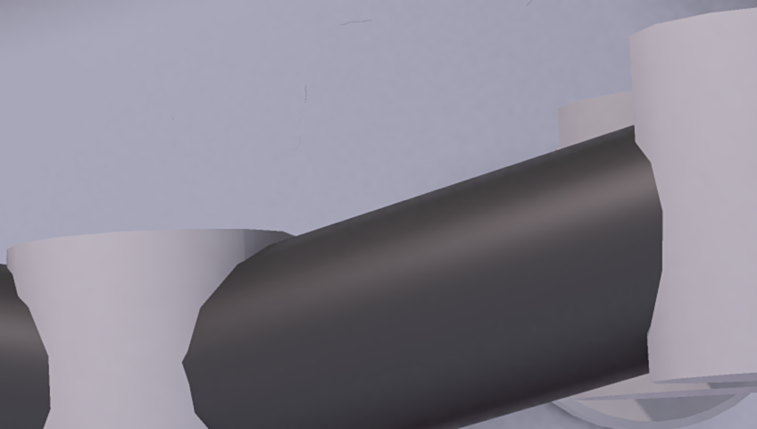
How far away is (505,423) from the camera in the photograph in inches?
51.76

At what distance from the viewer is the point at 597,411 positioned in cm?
128.2

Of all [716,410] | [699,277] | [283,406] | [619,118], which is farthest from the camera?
[716,410]

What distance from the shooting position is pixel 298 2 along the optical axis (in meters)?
1.33

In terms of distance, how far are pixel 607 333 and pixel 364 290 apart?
0.09 metres

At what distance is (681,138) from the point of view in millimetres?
932

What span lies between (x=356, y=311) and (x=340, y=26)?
0.36 metres

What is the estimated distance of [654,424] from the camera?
1.28 m

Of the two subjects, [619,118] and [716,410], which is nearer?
[619,118]

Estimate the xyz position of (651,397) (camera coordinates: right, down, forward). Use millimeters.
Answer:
(111, 75, 1173)

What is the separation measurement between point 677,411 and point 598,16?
18.9 cm

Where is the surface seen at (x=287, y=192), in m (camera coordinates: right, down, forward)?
(-0.042, -0.010, 1.320)

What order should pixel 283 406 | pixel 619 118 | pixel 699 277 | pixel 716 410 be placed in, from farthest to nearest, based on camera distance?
pixel 716 410
pixel 619 118
pixel 283 406
pixel 699 277

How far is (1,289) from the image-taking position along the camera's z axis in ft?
3.43

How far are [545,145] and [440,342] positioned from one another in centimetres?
36.5

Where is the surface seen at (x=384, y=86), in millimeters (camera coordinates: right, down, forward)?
(3, -59, 1327)

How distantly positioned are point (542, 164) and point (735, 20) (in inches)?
3.71

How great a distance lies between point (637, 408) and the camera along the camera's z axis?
128.3cm

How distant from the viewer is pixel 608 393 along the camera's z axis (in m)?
1.11

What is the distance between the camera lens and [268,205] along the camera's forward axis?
4.328ft

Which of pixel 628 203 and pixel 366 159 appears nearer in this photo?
pixel 628 203

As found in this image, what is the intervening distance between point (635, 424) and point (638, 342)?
0.33 metres

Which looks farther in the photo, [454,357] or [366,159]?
[366,159]
